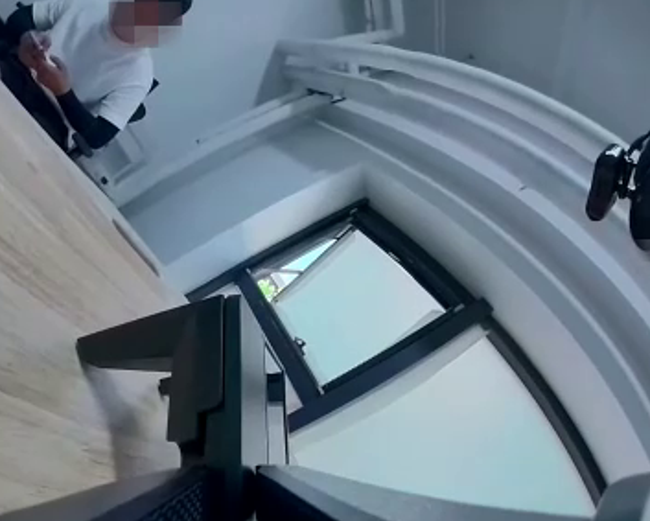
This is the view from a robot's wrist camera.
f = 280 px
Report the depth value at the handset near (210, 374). 0.093 m or so.
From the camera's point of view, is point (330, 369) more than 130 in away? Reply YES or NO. NO
